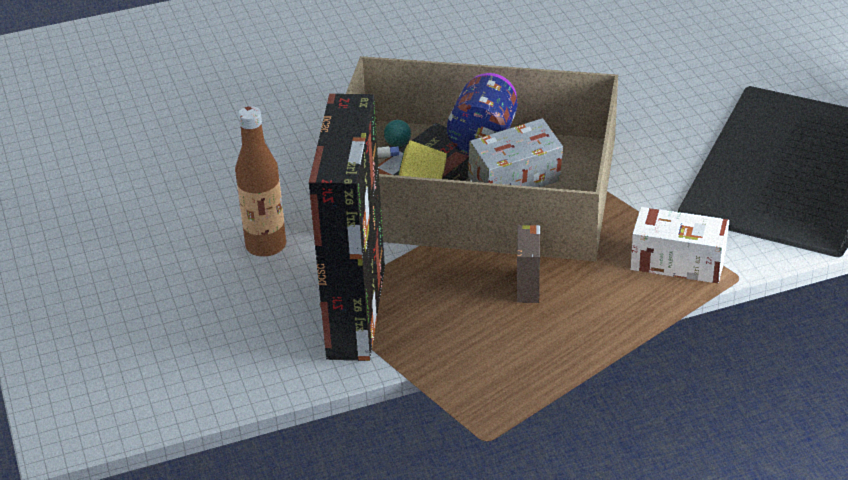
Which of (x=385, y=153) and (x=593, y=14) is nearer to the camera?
(x=385, y=153)

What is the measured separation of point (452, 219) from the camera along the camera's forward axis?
90.09 inches

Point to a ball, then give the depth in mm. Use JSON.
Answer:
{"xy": [397, 133], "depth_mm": 2485}

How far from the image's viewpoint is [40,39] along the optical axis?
2804 mm

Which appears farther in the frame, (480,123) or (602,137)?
(602,137)

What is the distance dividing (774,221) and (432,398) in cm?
59.7

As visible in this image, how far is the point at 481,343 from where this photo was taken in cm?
216.5

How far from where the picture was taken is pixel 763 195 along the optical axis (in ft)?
7.792

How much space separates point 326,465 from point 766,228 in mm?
997

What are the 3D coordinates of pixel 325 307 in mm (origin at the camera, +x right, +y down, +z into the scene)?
(-128, 87, 2090)

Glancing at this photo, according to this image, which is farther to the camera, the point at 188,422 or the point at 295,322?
the point at 295,322

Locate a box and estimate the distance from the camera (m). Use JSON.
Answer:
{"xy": [528, 264], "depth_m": 2.181}

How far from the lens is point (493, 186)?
88.10 inches

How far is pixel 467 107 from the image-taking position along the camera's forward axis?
233.2 cm

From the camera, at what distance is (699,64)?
2.673 m

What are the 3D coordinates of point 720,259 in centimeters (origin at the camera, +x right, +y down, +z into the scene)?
(40.7, 2.7, 221.4)

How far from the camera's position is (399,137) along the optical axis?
2.486 metres

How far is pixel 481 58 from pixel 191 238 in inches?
25.01

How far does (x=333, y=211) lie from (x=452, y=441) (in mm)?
1063
